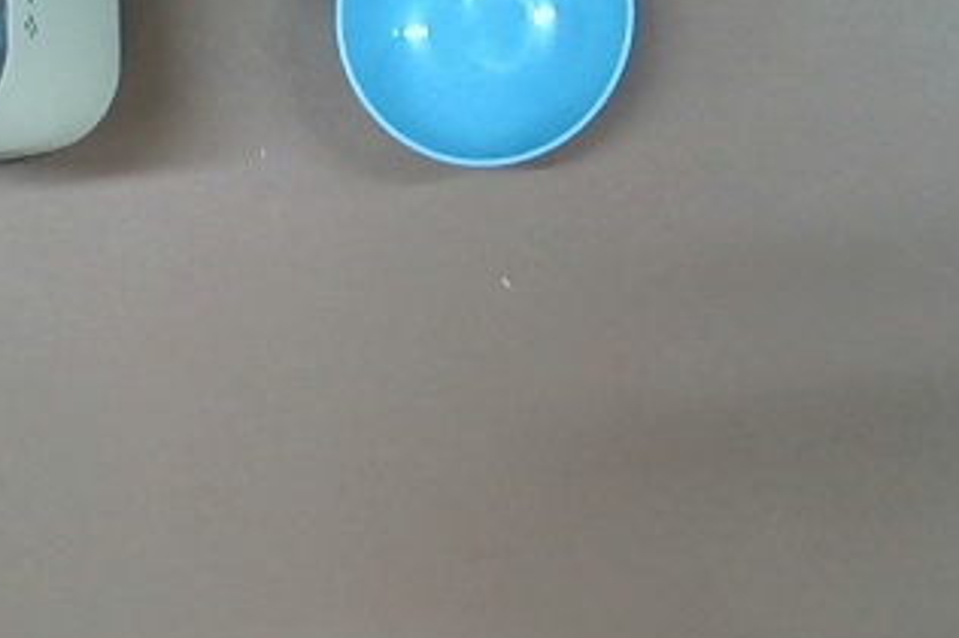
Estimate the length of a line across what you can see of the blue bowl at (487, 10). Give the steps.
Actual size ≈ 13.6 cm
Opposite edges: (338, 15), (632, 15)
Size in the image = 632 − 338 = 294 px
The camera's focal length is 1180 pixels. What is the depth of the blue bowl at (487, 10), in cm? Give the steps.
Depth = focal length × actual size ÷ size in the image = 1180 × 13.6 ÷ 294 = 54.6 cm
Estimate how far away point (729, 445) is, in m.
0.608
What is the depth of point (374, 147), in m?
0.595
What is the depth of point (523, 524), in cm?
62.0
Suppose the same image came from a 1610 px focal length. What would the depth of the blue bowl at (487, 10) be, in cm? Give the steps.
Depth = focal length × actual size ÷ size in the image = 1610 × 13.6 ÷ 294 = 74.5 cm
